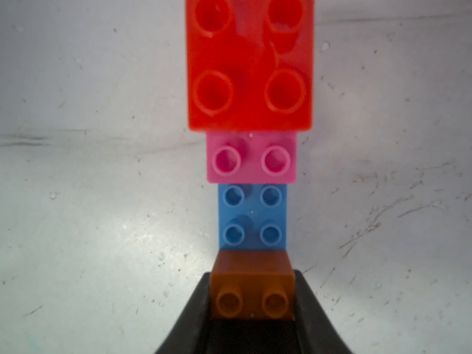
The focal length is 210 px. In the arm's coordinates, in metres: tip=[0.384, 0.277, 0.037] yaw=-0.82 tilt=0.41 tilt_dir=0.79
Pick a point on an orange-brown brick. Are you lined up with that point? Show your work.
Orange-brown brick: at (251, 292)
Where the gripper would land: (251, 283)
Error right in the picture ≈ 0.000 m
Error up in the picture ≈ 0.008 m (as if seen from straight overhead; perspective puts the point's pixel below the landing spot)
Picture right, in the arm's axes = (cos(yaw), sin(yaw)) = (cos(-0.82), sin(-0.82)) = (0.682, -0.731)
Picture up, in the arm's axes = (-sin(yaw), cos(yaw)) = (0.731, 0.682)
Move = error right × picture right + error up × picture up = 0.000 × (0.682, -0.731) + 0.008 × (0.731, 0.682) = (0.006, 0.005) m
Target = tip + move = (0.384, 0.277) + (0.006, 0.005) = (0.390, 0.282) m
Length of the move = √(0.006² + 0.005²) = 0.008 m
Lined up (within 0.02 m)? 0.008 < 0.02, so yes
